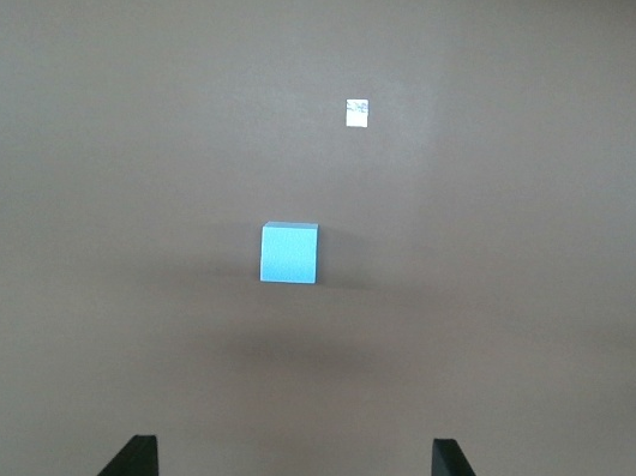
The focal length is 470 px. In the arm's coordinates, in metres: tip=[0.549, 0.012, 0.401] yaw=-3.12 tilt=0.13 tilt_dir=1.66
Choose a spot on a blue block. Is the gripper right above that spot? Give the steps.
Blue block: at (289, 253)
Spot straight below the gripper: (314, 256)
Offset right in the picture ≈ -0.027 m
Offset up in the picture ≈ 0.004 m
Picture right, in the arm's axes = (cos(yaw), sin(yaw)) = (cos(-3.12), sin(-3.12)) = (-1.000, -0.022)
Picture up, in the arm's axes = (-sin(yaw), cos(yaw)) = (0.022, -1.000)
Move = offset right · picture right + offset up · picture up = -0.027 · (-1.000, -0.022) + 0.004 · (0.022, -1.000) = (0.027, -0.003) m
New position = tip + move = (0.549, 0.012) + (0.027, -0.003) = (0.576, 0.009) m
Distance to move = √(0.027² + (-0.003)²) = 0.027 m
Lined up (within 0.02 m)? 0.027 ≥ 0.02, so no
